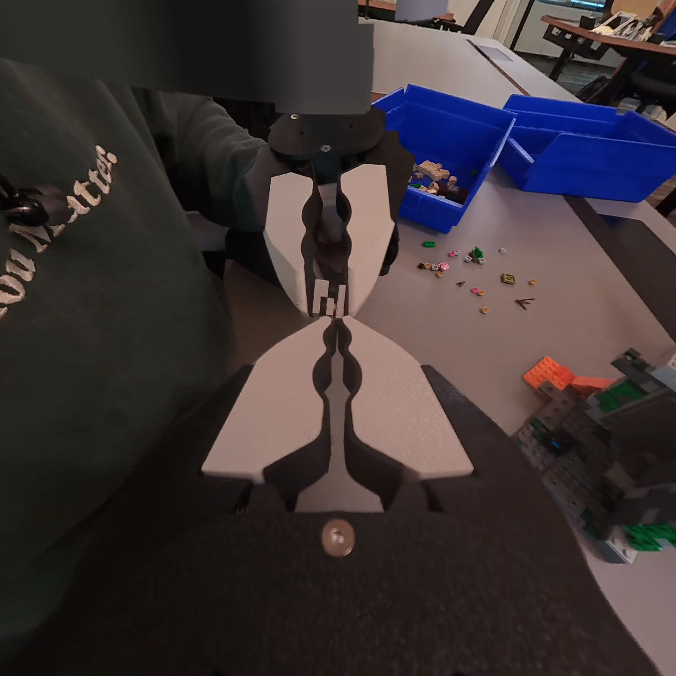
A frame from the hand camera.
Which one is more distant from the lens: point (211, 170) or the bin @ (446, 161)? bin @ (446, 161)
How far from the camera would you say point (290, 204) is, in inches? Just the number. 6
What depth does the camera see point (39, 323) at, in inches? Just the number. 5
